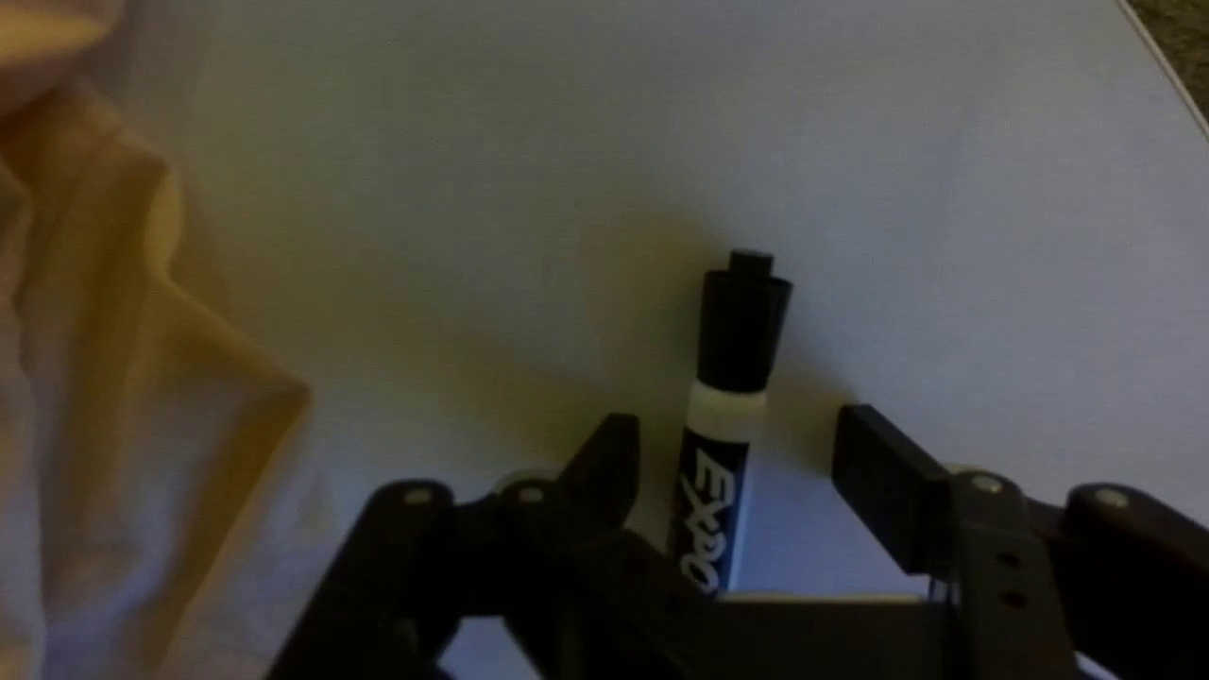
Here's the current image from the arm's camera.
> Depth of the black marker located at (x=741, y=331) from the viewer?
That's 14 centimetres.
